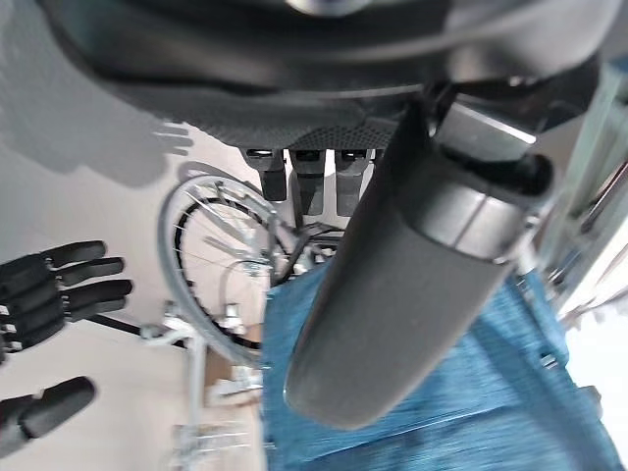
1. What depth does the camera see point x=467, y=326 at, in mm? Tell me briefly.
From the lens, point x=467, y=326 is about 62 mm away.
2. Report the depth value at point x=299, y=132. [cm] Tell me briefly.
The estimated depth of point x=299, y=132 from the camera is 6.9 cm.
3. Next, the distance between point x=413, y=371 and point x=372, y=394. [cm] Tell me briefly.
Point x=372, y=394 lies at a distance from point x=413, y=371 of about 1.4 cm.
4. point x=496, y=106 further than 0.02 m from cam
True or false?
true
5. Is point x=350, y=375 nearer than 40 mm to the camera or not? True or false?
false
